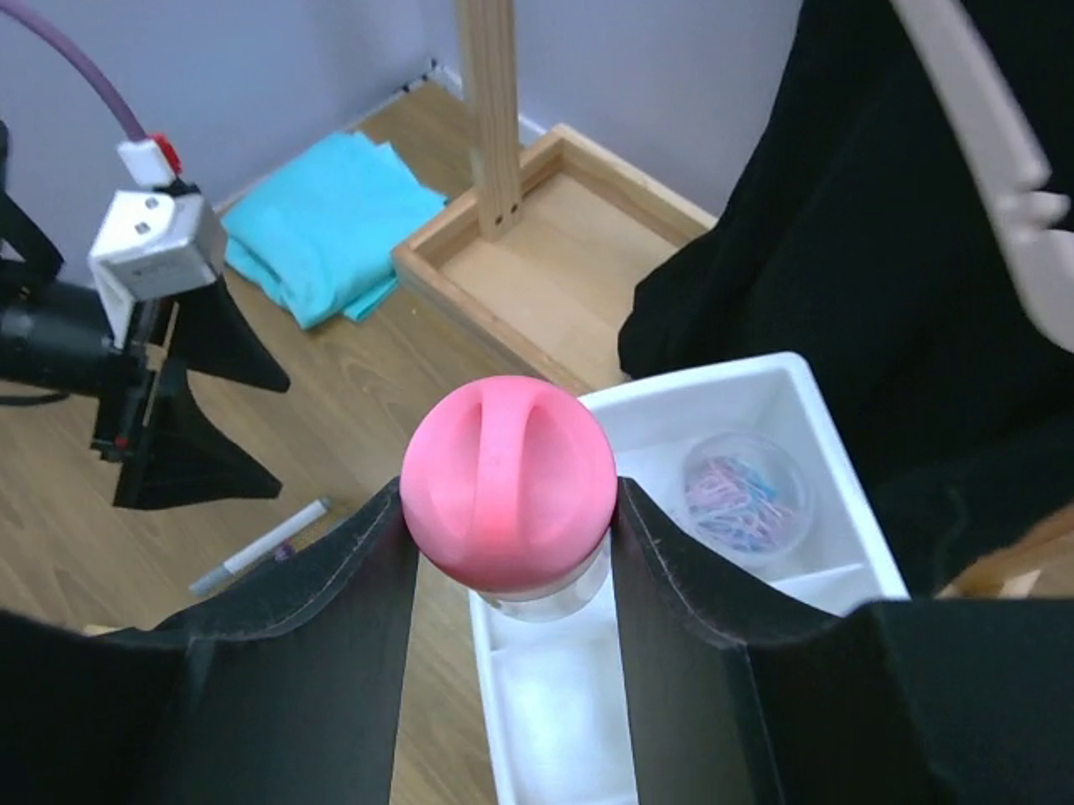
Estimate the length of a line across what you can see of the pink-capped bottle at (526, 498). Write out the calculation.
Real size ≈ 4.1 cm
Edges: (399, 482), (612, 509)
Size in pixels = √((612 − 399)² + (509 − 482)²) = 215 px
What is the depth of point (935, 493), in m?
0.245
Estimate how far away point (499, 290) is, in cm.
64.2
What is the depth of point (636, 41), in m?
0.577
